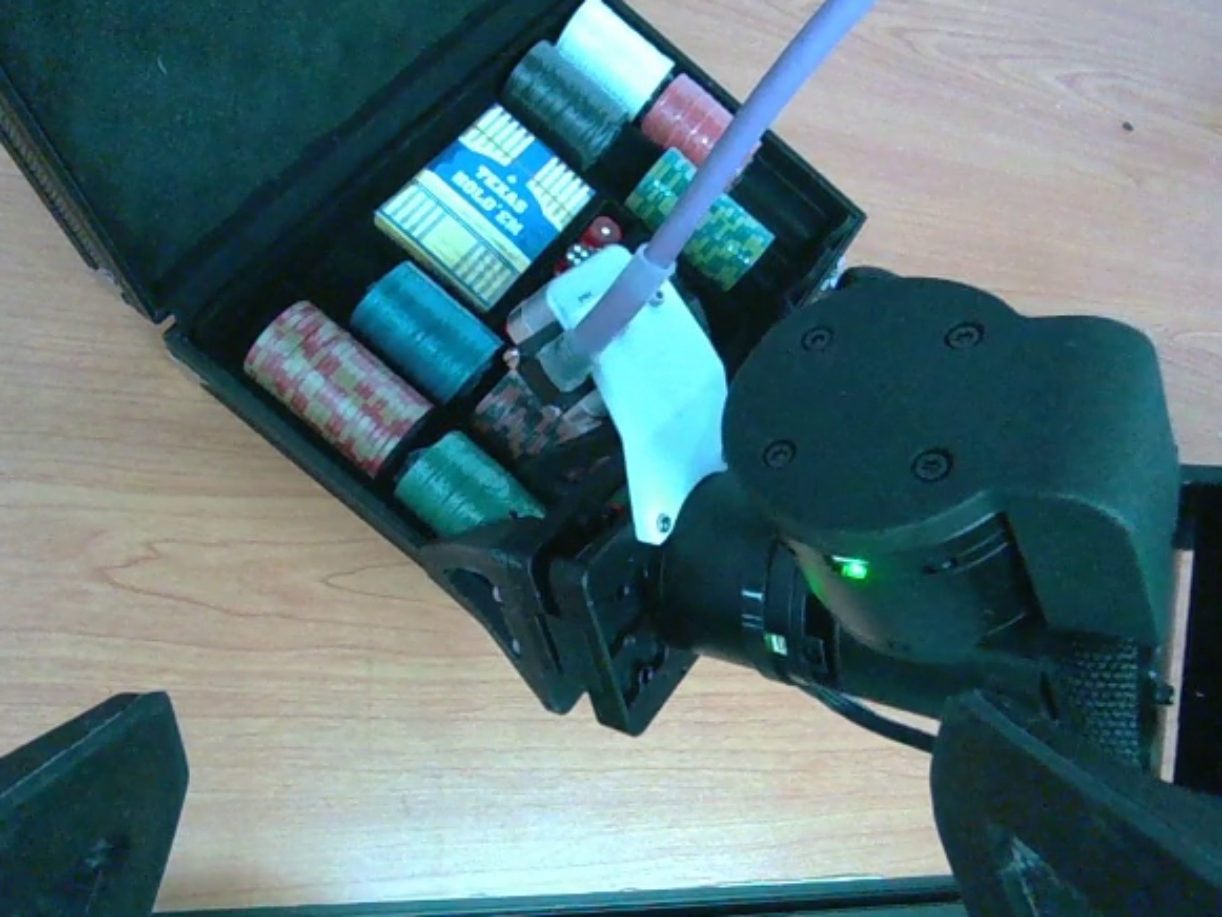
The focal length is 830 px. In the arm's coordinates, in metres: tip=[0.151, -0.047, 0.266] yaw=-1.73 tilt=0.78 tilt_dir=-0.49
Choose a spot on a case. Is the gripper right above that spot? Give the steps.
Case: pixel (211, 104)
Where the gripper would land: (361, 708)
Gap right in the picture ≈ -0.074 m
Gap up in the picture ≈ 0.205 m
Picture right, in the arm's axes = (cos(yaw), sin(yaw)) = (cos(-1.73), sin(-1.73)) = (-0.159, -0.987)
Picture up, in the arm's axes = (-sin(yaw), cos(yaw)) = (0.987, -0.159)
Move = gap right * picture right + gap up * picture up = -0.074 * (-0.159, -0.987) + 0.205 * (0.987, -0.159) = (0.214, 0.040) m
Target = tip + move = (0.151, -0.047) + (0.214, 0.040) = (0.365, -0.007) m
Length of the move = sqrt(0.214^2 + 0.040^2) = 0.218 m
Lined up (within 0.02 m)? 0.218 >= 0.02, so no
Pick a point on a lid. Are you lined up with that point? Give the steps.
Lid: pixel (160, 78)
Where the gripper would land: (361, 708)
Gap right in the picture ≈ -0.087 m
Gap up in the picture ≈ 0.197 m
Picture right, in the arm's axes = (cos(yaw), sin(yaw)) = (cos(-1.73), sin(-1.73)) = (-0.159, -0.987)
Picture up, in the arm's axes = (-sin(yaw), cos(yaw)) = (0.987, -0.159)
Move = gap right * picture right + gap up * picture up = -0.087 * (-0.159, -0.987) + 0.197 * (0.987, -0.159) = (0.208, 0.055) m
Target = tip + move = (0.151, -0.047) + (0.208, 0.055) = (0.359, 0.008) m
Length of the move = sqrt(0.208^2 + 0.055^2) = 0.215 m
Lined up (within 0.02 m)? 0.215 >= 0.02, so no
